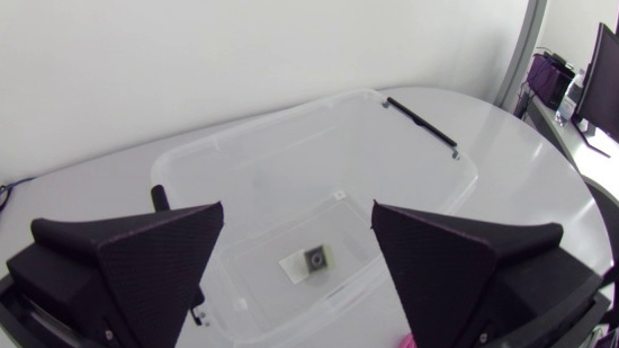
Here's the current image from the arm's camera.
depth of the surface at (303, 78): 55.8 centimeters
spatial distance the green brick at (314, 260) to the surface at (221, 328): 20.5 centimeters
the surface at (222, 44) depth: 41.6 centimeters
